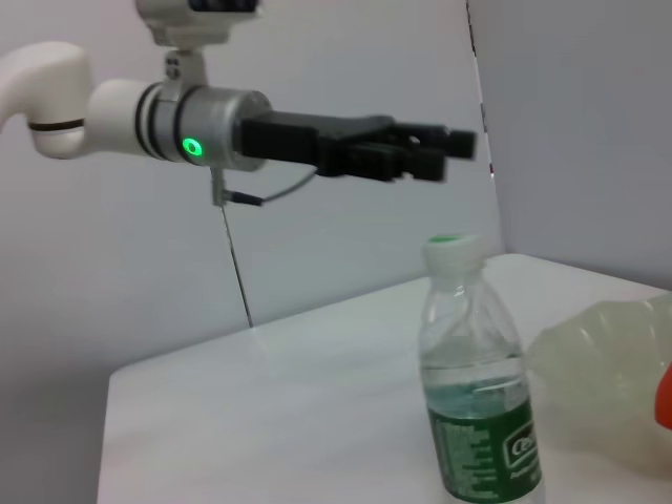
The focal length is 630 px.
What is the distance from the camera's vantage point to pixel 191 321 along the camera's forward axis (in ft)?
2.812

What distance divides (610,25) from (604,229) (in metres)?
0.236

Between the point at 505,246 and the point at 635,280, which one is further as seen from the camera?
the point at 505,246

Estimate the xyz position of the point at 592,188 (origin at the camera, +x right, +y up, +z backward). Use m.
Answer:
(0.301, 0.079, -0.773)

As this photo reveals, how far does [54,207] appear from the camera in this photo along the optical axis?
2.560ft

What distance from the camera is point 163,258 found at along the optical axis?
0.831m

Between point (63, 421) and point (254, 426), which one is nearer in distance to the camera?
point (254, 426)

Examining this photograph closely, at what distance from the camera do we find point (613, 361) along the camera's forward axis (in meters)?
0.519

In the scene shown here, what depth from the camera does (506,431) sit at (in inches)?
13.85

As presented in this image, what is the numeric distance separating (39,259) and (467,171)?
59.2 cm

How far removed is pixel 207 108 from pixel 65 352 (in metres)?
0.510

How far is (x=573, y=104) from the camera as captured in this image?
2.493 feet

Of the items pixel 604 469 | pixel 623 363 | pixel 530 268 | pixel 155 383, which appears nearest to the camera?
pixel 604 469

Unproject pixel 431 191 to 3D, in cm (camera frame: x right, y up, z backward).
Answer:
(12.9, 9.1, -93.1)

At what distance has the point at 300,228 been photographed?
884mm

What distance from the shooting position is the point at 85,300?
81.0cm

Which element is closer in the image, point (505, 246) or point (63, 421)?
point (63, 421)

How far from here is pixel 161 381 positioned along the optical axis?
0.747 m

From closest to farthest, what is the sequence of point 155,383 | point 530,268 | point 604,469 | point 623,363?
point 604,469 < point 623,363 < point 155,383 < point 530,268

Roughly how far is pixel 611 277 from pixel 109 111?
603 millimetres

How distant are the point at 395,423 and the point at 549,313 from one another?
26.1cm

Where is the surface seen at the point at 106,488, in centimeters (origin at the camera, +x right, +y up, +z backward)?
(-19.5, -19.4, -53.0)

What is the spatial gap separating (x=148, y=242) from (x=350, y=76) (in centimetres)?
34.6
